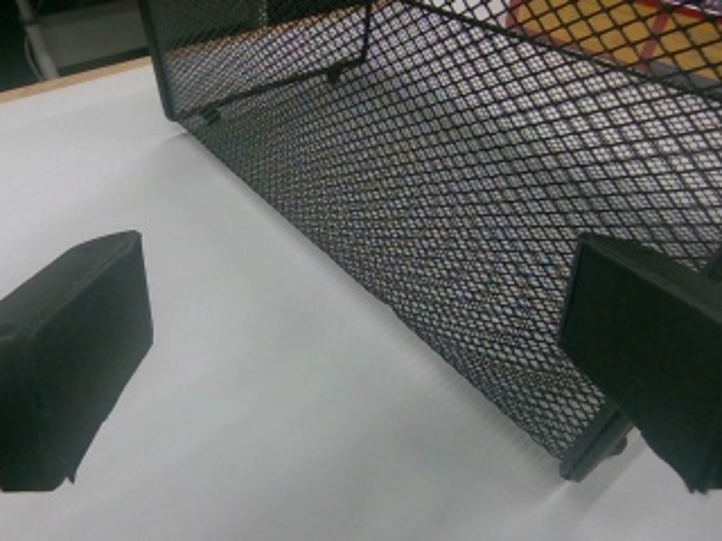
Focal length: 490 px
The surface at (486,282) has a depth from the camera of 23.0 cm.
Depth-wise, the surface at (479,469) exceeds the surface at (635,251) by 7.6 cm.
The distance between the lens and the surface at (111,429) is 16.7 cm.
The distance from the camera to the surface at (91,355) is 7.3 cm.
From the camera's viewpoint, the farther of the surface at (224,249) and the surface at (102,273) is the surface at (224,249).
The actual distance between the surface at (102,273) and the surface at (635,251) is close to 9.1 cm.
